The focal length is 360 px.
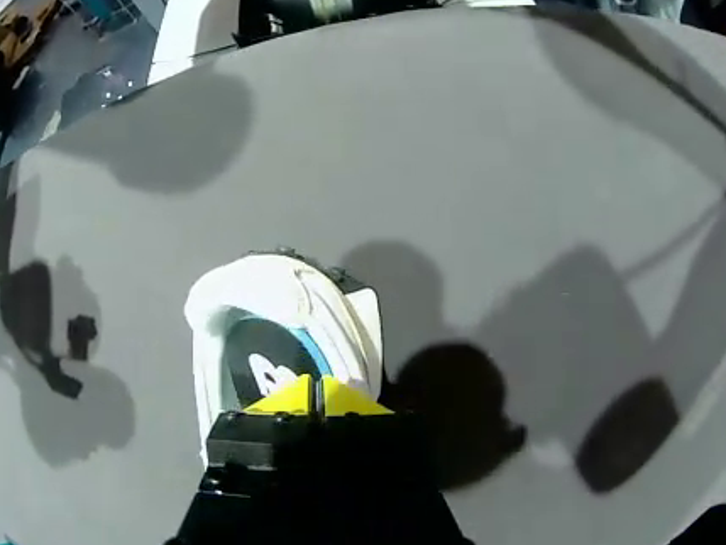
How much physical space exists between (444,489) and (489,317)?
4.81 inches

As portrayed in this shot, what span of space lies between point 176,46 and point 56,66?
2127 mm

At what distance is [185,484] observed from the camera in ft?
0.733

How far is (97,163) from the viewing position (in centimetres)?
28.8

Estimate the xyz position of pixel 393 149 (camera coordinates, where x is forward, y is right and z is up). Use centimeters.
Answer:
(25.2, 2.3, 8.9)

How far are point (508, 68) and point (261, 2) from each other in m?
0.602

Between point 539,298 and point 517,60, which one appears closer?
point 539,298

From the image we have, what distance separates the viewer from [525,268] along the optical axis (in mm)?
227

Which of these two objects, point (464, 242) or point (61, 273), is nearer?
point (464, 242)

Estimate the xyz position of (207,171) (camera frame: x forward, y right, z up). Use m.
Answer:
(0.268, -0.128, 0.082)

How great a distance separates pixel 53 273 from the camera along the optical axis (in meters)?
0.272

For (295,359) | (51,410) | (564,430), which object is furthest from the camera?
(51,410)

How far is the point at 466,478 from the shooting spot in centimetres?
20.7

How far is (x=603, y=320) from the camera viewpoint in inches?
8.41

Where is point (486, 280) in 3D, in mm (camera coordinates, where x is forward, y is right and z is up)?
(229, 82, -6)

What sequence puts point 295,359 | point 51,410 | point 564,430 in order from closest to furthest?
point 295,359, point 564,430, point 51,410

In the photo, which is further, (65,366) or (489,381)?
(65,366)

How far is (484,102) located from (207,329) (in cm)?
25.3

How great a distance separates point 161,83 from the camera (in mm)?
295

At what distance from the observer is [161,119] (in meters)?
0.286

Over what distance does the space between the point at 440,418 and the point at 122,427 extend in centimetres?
25.8

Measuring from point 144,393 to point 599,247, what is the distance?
1.209 ft

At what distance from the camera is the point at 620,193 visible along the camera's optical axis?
0.741 ft
